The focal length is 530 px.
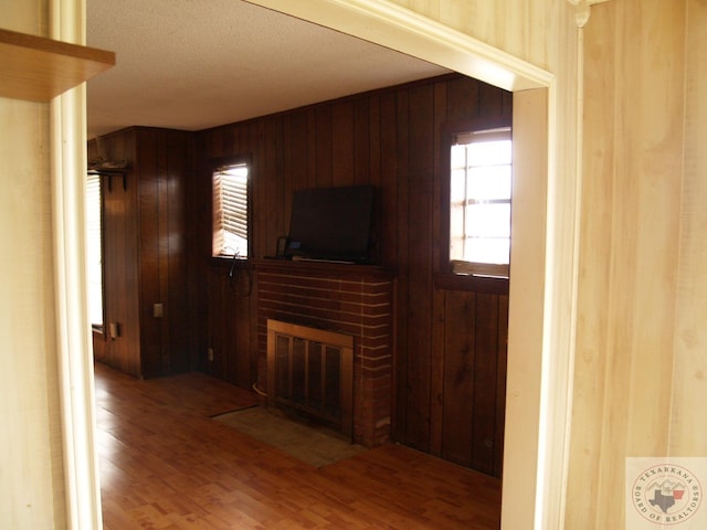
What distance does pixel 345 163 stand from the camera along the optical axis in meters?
4.08

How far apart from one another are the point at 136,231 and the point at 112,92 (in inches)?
70.0

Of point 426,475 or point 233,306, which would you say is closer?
point 426,475

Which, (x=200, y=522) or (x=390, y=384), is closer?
(x=200, y=522)

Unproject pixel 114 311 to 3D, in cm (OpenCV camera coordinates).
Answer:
(-259, 51, 579)

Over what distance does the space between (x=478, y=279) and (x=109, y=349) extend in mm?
4458

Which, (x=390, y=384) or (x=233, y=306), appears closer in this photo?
(x=390, y=384)

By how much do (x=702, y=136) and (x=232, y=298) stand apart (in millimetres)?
4257

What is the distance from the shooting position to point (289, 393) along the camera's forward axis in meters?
4.31

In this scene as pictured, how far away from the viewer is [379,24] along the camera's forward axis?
4.69 ft

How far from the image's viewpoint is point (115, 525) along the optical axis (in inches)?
108

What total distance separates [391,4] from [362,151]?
2.54 metres

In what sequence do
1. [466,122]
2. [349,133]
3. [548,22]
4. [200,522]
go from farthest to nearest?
1. [349,133]
2. [466,122]
3. [200,522]
4. [548,22]

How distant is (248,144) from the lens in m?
5.02

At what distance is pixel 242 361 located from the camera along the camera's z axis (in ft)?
17.2

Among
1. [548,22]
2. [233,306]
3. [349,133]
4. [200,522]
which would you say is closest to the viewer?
[548,22]

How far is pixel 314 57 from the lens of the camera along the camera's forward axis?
310 cm

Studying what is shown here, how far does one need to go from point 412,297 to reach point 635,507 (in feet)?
6.02

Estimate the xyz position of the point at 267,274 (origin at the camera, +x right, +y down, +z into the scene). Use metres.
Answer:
(-0.72, 0.08, 4.50)

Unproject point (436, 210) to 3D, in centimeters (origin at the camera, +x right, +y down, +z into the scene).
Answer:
(54, -36, 349)

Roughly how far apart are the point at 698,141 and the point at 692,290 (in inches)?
22.3

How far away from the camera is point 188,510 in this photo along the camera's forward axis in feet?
9.57

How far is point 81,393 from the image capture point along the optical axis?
0.93 m
